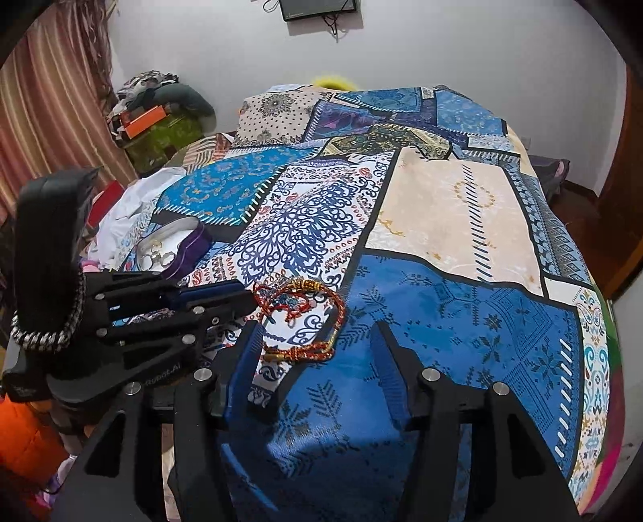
For this image, determine the depth of the spot at [285, 166]. Measure in centimeters. Round it.
Answer:
36cm.
What's the distance from my viewpoint to the spot at [188, 207] (centimeters)? Round it.
Answer:
34cm.
Compare the depth of the spot at [158, 172] and the spot at [502, 361]; which is closer to the camera?
Answer:
The spot at [502, 361].
Depth difference? the spot at [373, 81] vs. the spot at [153, 342]. Measure in centimeters. Round it.
Answer:
100cm.
From the camera, how far is the spot at [224, 84] (centimeters)? Round it.
Answer:
128cm.
